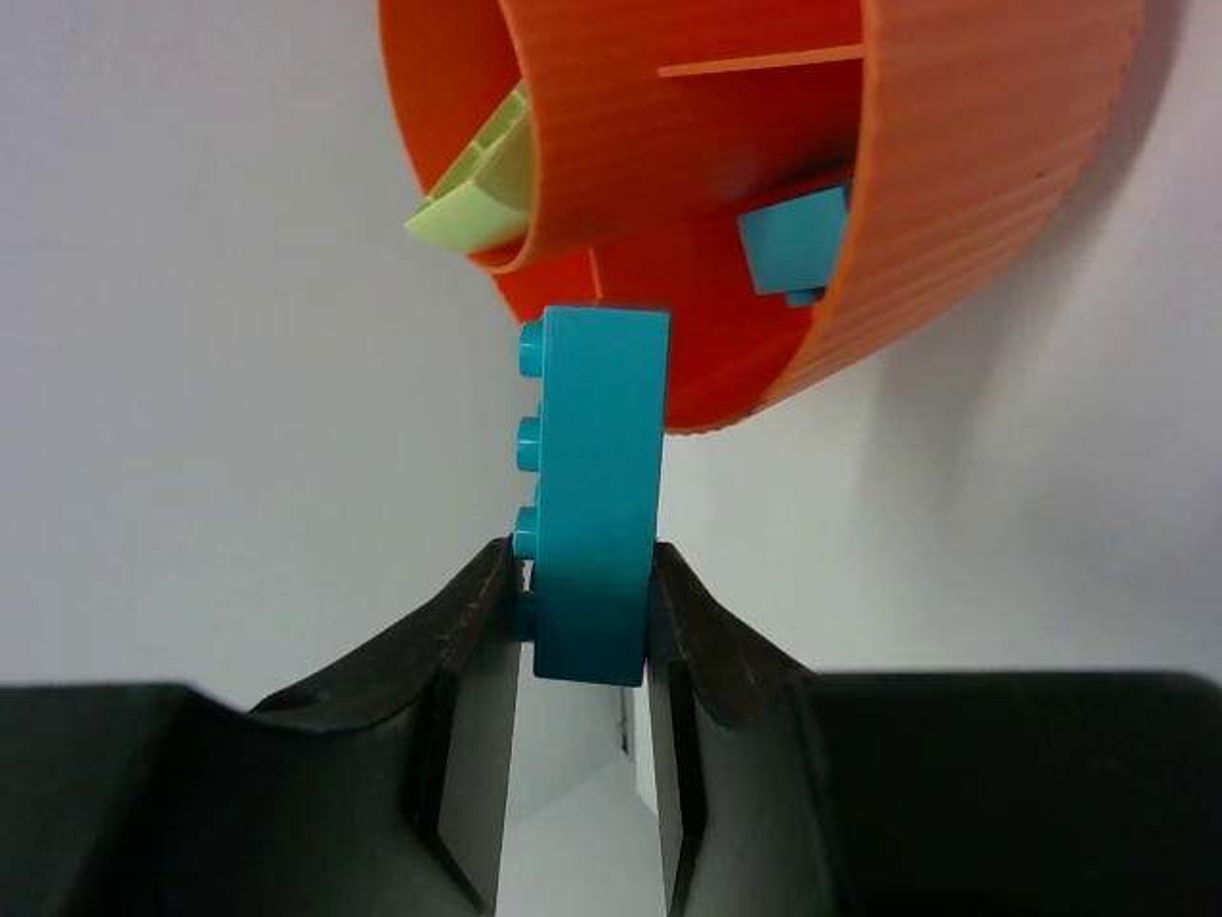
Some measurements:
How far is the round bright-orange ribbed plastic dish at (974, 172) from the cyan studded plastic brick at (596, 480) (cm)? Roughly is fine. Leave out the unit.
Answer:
8
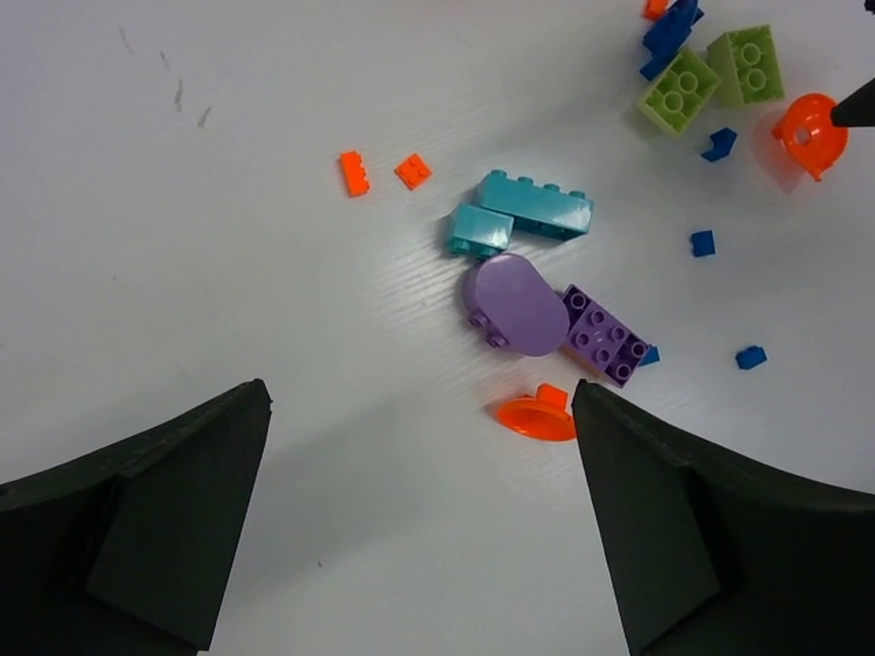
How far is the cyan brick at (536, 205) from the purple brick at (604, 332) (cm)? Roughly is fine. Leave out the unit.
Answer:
9
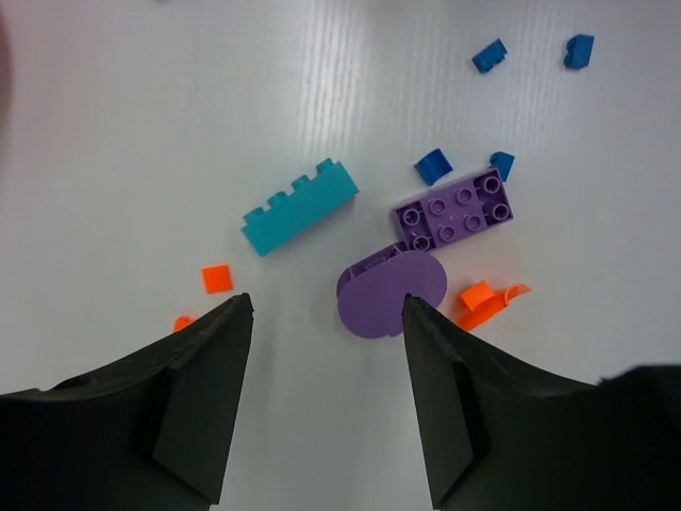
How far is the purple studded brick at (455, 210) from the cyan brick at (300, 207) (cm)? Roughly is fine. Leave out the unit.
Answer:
9
